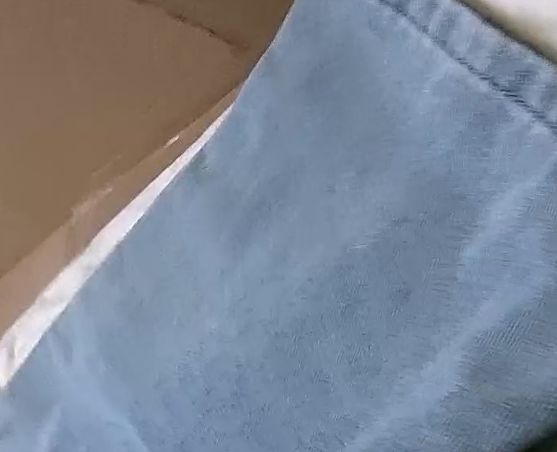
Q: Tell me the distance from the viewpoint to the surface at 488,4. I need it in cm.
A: 18.3 cm
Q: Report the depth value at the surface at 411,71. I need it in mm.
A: 195 mm
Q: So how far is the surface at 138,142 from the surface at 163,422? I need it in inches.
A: 8.1 in
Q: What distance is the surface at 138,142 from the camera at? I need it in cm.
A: 37.4 cm
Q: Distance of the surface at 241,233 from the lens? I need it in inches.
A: 9.3 in
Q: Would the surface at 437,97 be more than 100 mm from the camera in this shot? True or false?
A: true
